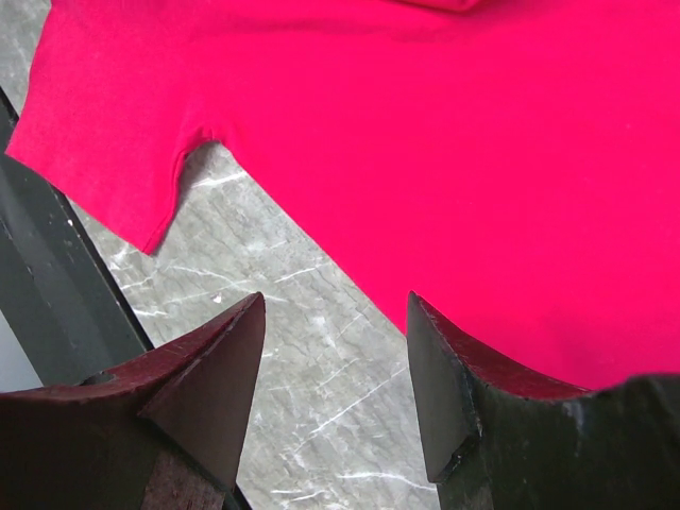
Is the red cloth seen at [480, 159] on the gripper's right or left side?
Right
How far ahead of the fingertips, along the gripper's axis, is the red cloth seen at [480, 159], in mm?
Approximately 110 mm
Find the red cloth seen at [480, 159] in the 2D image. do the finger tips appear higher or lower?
Lower
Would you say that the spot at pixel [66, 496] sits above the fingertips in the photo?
No
